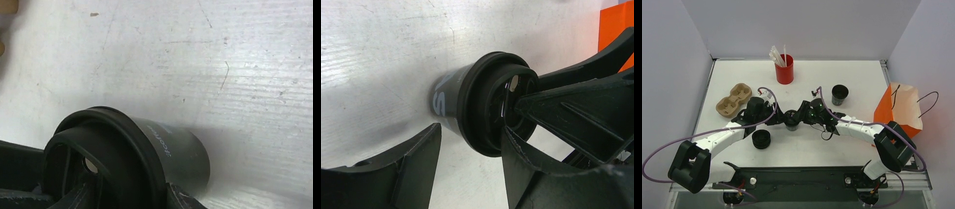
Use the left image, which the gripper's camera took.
Input: whats the distance to the lid at pixel (144, 178) from the gripper fingers
(Unit: cm) Roughly is fine.
Output: 2
